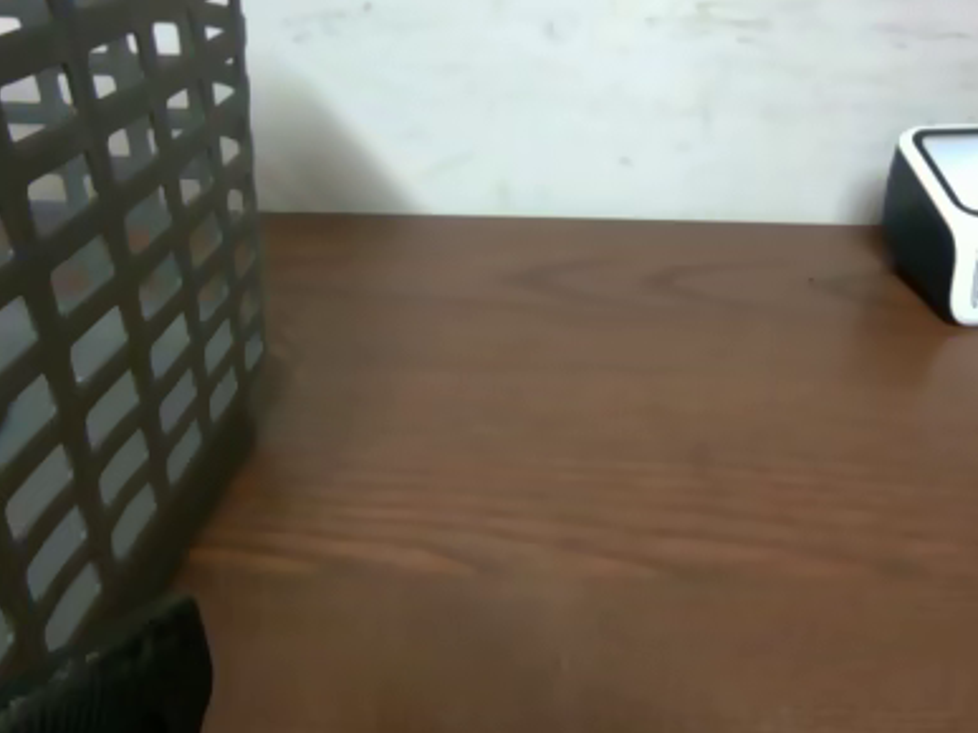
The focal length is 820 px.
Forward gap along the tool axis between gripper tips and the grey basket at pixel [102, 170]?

Approx. 16.3 cm.

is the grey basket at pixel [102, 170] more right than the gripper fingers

No.

